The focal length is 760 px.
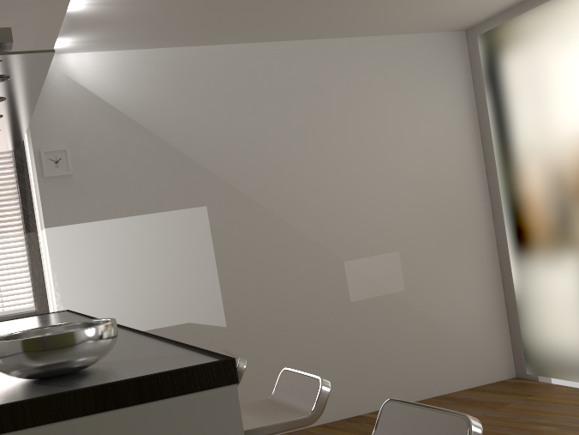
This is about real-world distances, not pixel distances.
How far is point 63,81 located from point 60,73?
59 mm

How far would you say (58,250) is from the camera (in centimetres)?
478

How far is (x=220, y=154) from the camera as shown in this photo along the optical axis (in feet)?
17.3

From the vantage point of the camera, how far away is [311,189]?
5517mm

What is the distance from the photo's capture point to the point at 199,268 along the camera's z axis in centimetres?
514

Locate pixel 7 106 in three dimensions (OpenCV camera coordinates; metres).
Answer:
(-1.03, -0.40, 2.72)

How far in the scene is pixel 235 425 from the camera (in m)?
1.57

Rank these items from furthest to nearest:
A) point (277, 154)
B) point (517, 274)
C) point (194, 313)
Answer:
1. point (517, 274)
2. point (277, 154)
3. point (194, 313)

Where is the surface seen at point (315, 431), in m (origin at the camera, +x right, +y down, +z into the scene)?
(0.18, 1.48, 5.25)

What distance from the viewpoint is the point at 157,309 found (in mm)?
4999

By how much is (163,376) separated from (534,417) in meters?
3.94

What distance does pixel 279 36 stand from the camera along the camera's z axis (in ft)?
17.6

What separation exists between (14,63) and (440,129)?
4.28 metres

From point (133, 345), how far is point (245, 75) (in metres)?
3.55

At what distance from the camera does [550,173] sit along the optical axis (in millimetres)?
5469

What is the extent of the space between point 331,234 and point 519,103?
1.65 metres

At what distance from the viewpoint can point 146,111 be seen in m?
5.08

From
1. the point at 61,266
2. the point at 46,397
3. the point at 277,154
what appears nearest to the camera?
the point at 46,397

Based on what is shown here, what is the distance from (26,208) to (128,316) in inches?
39.2

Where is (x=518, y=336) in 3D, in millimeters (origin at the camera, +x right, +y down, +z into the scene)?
(1772, 926, 6008)

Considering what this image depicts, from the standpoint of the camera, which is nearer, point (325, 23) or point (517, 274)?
point (325, 23)

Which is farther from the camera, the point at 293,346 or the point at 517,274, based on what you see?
the point at 517,274

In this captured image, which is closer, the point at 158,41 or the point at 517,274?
the point at 158,41
